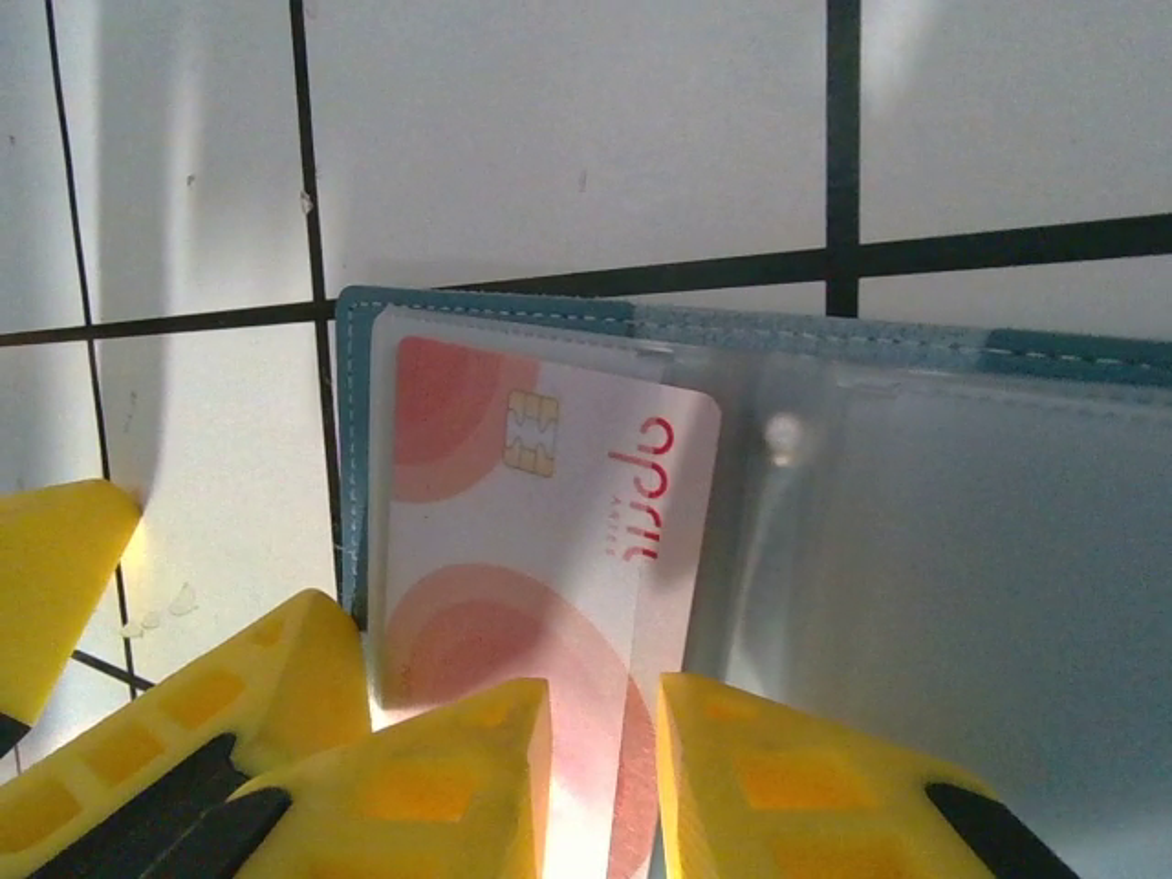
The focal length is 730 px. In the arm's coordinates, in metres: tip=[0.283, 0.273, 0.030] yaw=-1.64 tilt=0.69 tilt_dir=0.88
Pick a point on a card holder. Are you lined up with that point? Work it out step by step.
Card holder: at (938, 557)
Where the gripper would land if lowered vertically: (632, 692)
Offset right in the picture ≈ 0.038 m
Offset up in the picture ≈ 0.023 m
Picture right, in the arm's axes = (cos(yaw), sin(yaw)) = (cos(-1.64), sin(-1.64)) = (-0.069, -0.998)
Picture up, in the arm's axes = (-sin(yaw), cos(yaw)) = (0.998, -0.069)
Move = offset right × picture right + offset up × picture up = 0.038 × (-0.069, -0.998) + 0.023 × (0.998, -0.069) = (0.020, -0.040) m
New position = tip + move = (0.283, 0.273) + (0.020, -0.040) = (0.303, 0.233) m
Length of the move = √(0.020² + (-0.040)²) = 0.045 m
Lined up (within 0.02 m)? 0.045 ≥ 0.02, so no
